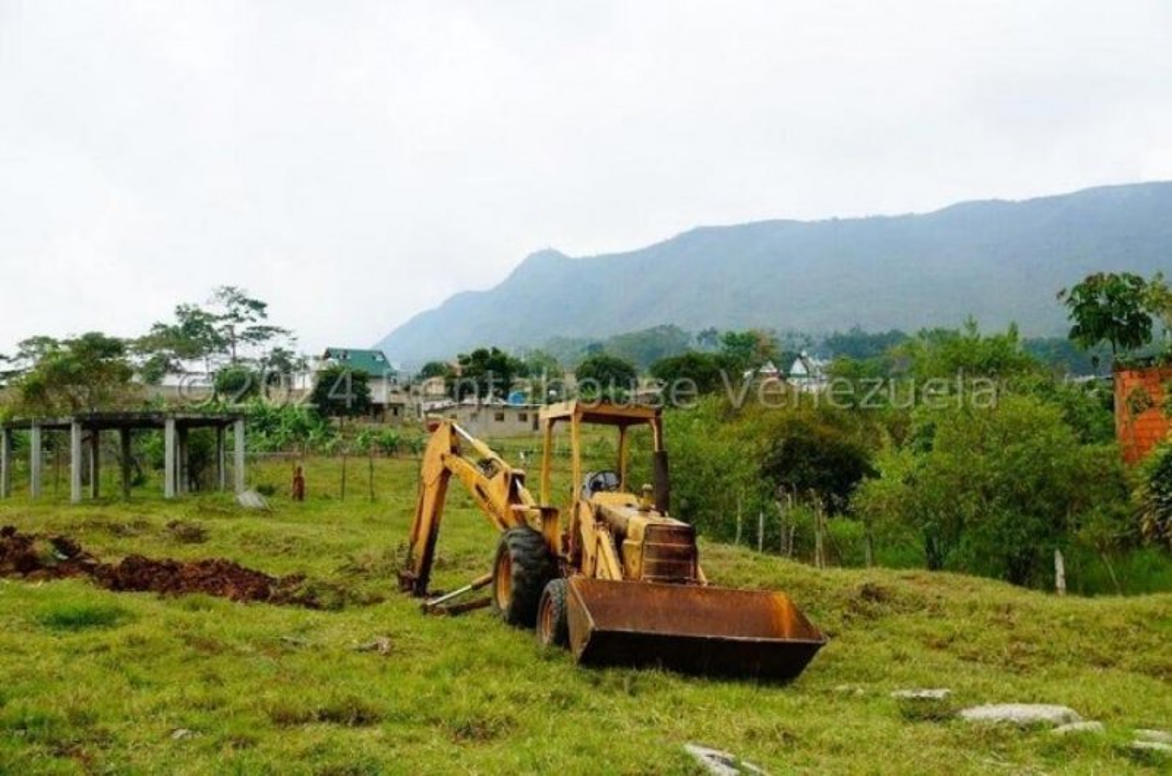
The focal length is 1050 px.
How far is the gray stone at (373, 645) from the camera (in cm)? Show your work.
Endpoints: (354, 647), (392, 647)
Physical span ≈ 35.2 cm
Span in the image = 392 - 354 = 38 px
Depth = focal length · physical span / span in the image = 1050 · 35.2 / 38 = 972.6 cm
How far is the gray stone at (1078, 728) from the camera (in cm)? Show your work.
Endpoints: (1052, 729), (1103, 725)
Physical span ≈ 34.8 cm
Span in the image = √((1103 - 1052)² + (729 - 725)²) = 51 px
Depth = focal length · physical span / span in the image = 1050 · 34.8 / 51 = 716.5 cm
